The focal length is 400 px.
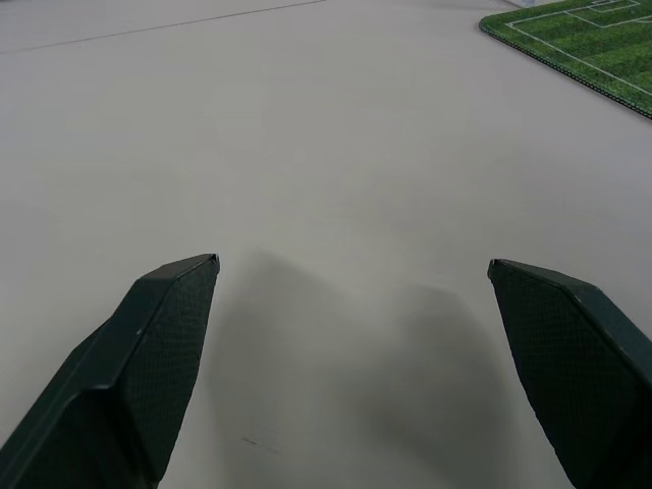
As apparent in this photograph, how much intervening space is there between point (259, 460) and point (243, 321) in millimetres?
34

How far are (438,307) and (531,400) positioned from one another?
0.107 feet

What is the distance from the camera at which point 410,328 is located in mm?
103

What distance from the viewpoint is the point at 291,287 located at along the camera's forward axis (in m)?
0.113

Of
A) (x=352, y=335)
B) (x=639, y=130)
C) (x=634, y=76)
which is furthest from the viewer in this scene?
(x=634, y=76)

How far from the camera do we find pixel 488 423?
0.277 ft

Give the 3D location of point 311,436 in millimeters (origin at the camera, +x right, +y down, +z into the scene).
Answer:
(-3, 41, 86)

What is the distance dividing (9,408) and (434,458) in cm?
9.5

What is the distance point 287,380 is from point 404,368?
0.028 m

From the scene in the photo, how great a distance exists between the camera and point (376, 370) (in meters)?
0.096

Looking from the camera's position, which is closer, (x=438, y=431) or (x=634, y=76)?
(x=438, y=431)

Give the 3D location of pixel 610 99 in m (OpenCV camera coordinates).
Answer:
(0.132, -0.068, 0.183)

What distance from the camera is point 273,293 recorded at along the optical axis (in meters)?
0.111

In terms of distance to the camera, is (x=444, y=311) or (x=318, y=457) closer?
(x=318, y=457)

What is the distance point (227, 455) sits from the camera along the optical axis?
83 mm

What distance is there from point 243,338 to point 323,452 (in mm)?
34

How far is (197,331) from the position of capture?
0.277ft

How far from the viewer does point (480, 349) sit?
9.7 cm

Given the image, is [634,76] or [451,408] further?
[634,76]

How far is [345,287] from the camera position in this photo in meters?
0.113

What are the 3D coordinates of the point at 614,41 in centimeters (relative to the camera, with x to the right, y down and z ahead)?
(16.0, -11.4, 21.9)

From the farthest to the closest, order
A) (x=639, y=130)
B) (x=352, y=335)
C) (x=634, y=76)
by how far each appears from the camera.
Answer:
(x=634, y=76) > (x=639, y=130) > (x=352, y=335)

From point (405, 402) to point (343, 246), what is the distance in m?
0.049
